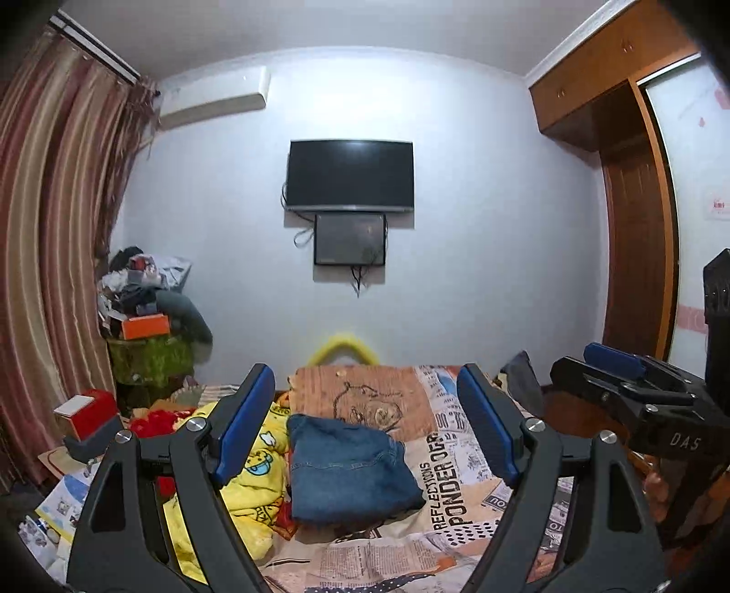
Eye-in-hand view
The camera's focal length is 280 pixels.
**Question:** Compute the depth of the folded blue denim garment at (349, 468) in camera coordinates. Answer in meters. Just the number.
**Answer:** 0.48

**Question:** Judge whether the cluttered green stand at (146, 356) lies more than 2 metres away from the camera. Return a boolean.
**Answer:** false

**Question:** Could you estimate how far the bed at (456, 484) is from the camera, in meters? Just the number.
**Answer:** 0.45

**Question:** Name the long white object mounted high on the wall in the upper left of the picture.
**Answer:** An air conditioner

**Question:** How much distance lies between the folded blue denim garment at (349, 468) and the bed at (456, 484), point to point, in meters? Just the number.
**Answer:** 0.22

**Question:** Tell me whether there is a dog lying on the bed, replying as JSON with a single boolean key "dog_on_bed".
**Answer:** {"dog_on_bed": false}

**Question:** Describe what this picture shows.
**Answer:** A gripper with black and blue jaws is held in front of a bed with folded denim and yellow fabric on it, in a room with striped curtains, wall-mounted screens and wooden cabinets.

